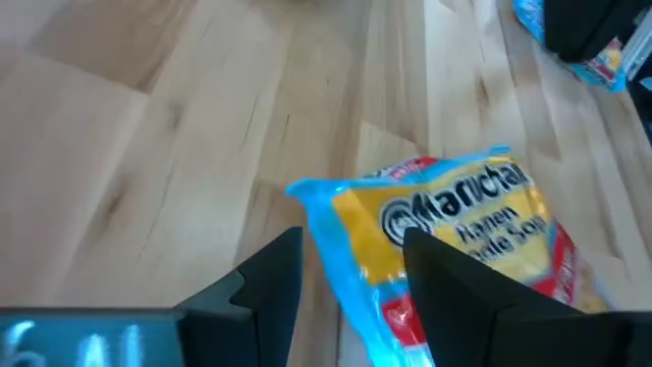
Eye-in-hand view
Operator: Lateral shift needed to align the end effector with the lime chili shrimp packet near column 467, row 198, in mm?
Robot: right: 47
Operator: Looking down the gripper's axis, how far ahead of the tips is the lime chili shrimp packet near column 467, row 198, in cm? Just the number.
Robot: 3
